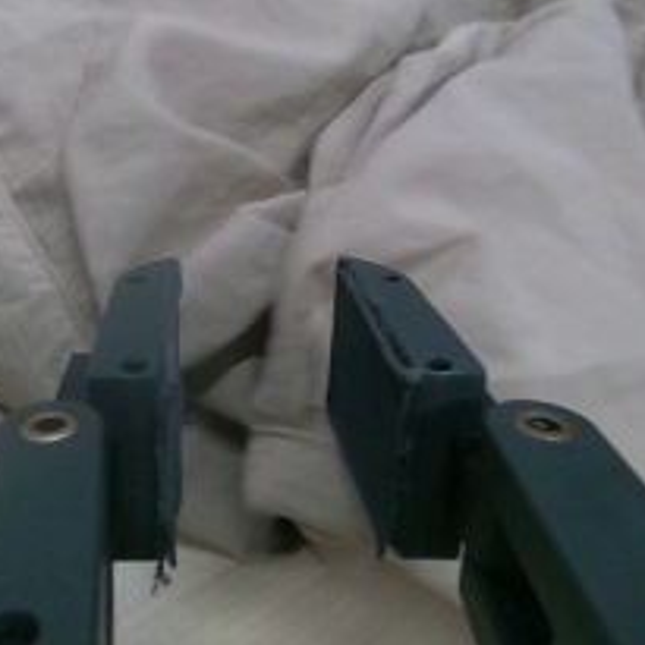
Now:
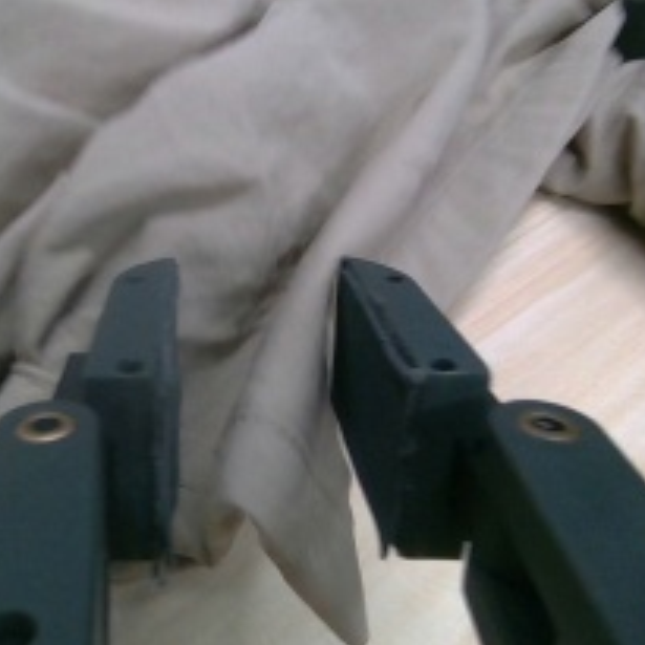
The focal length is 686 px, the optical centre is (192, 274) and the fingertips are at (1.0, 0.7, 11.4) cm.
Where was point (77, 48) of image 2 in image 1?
[223, 80]
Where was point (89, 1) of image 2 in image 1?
[229, 35]
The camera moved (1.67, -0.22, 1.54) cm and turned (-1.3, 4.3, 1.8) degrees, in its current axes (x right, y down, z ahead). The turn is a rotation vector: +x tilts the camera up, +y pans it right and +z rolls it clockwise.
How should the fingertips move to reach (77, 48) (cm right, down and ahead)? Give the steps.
Same point in image 1: (223, 80)
Lens distortion: small
Corrected for the turn = (223, 80) rotated by (1.3, -4.3, -1.8) degrees = (165, 63)
Shift in x = 165 - 77 = 88 px
Pixels from centre = 165 - 192 = -27 px
Depth = (focal length * move right - pixels from centre * move ahead) / shift = (686 * 1.67 - (-27) * 1.54) / 88 = (1145.62 - (-41.58)) / 88 = 1187.2 / 88 = 13.5 cm
Right of the camera = (x - centre x) * depth / focal length = (77 - 192) * 13.5 / 686 = -2.3 cm
Down from the camera = (y - centre y) * depth / focal length = (48 - 274) * 13.5 / 686 = -4.4 cm
From the fingertips = (right, down, depth) - fingertips = (-2.3, -4.4, 13.5) - (1.0, 0.7, 11.4) = (-3.3, -5.1, 2.1) cm
Would the fingertips close on that exact spot? no
